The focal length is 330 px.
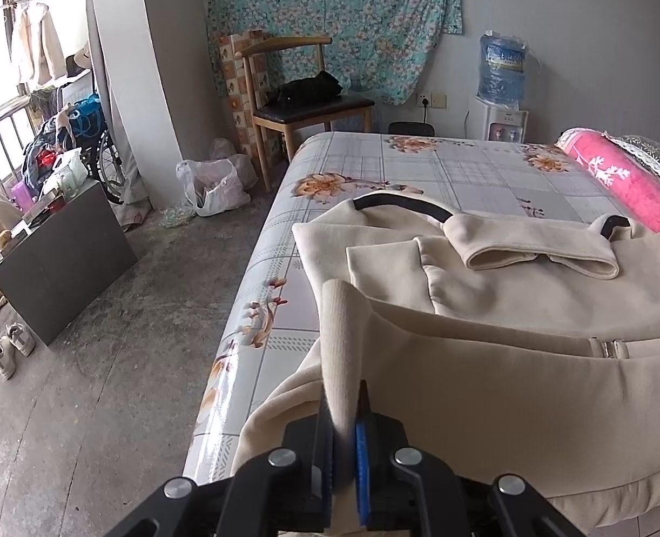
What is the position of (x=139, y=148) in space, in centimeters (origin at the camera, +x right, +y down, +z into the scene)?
(-90.1, -59.8, 132.7)

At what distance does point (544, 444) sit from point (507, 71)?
5.733 feet

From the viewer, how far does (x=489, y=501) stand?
0.056 meters

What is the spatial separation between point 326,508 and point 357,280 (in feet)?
0.716

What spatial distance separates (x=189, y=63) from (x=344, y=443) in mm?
1752

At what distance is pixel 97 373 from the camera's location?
0.812 metres

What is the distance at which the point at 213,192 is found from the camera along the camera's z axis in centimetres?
127.0

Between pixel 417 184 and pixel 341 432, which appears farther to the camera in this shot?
pixel 417 184

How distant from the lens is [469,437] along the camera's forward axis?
0.387 feet

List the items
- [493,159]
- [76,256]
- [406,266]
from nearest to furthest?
[406,266] < [493,159] < [76,256]

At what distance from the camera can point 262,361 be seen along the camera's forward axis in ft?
0.810

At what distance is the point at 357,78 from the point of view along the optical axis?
1558 millimetres

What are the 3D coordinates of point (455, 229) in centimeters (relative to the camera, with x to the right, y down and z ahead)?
(12.1, -4.0, 30.8)

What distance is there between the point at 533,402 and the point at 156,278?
1.242 m

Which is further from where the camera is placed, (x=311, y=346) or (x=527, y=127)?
(x=527, y=127)

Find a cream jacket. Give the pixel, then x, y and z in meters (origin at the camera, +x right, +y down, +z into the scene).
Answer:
(526, 295), at (0.178, 0.020, 0.263)

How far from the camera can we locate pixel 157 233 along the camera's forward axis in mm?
1362

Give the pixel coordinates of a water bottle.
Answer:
[502,68]

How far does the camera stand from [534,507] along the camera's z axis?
1.85 inches

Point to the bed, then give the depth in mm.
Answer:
(391, 165), 513 mm

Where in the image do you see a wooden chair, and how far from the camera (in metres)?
(304, 106), 1.158 metres
